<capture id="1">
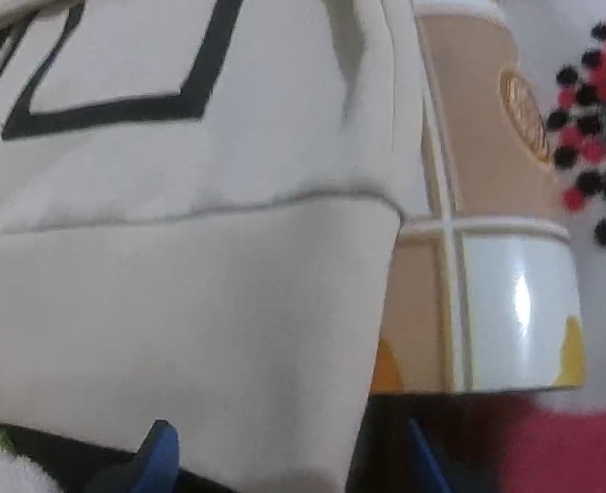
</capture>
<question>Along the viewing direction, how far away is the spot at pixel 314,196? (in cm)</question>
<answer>14.1 cm</answer>
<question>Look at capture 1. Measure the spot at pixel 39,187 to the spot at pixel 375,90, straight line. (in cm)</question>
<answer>14.1 cm</answer>
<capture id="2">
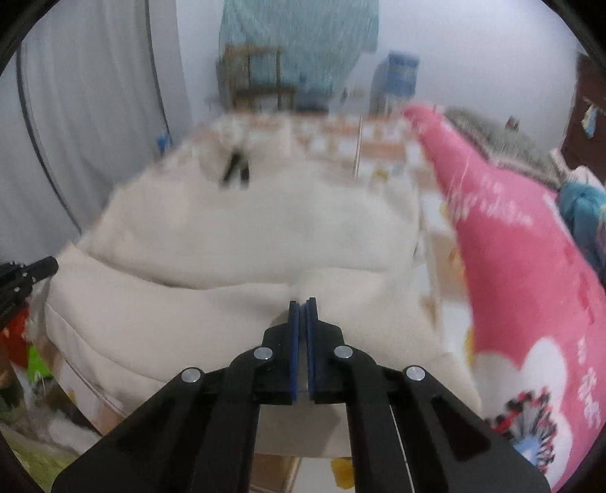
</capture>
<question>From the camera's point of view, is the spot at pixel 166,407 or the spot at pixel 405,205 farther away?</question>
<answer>The spot at pixel 405,205</answer>
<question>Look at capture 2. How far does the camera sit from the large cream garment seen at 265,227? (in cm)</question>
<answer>25.7 cm</answer>
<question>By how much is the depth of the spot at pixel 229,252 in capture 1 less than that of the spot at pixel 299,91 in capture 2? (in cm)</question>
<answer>152.8 cm</answer>
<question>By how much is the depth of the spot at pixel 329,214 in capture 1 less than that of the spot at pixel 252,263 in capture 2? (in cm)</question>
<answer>8.8 cm</answer>
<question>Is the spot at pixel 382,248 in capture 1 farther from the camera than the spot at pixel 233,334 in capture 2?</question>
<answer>No</answer>
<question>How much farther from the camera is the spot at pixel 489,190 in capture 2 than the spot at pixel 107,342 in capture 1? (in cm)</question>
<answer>15.5 cm</answer>
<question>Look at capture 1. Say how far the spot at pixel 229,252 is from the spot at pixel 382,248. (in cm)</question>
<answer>4.8 cm</answer>
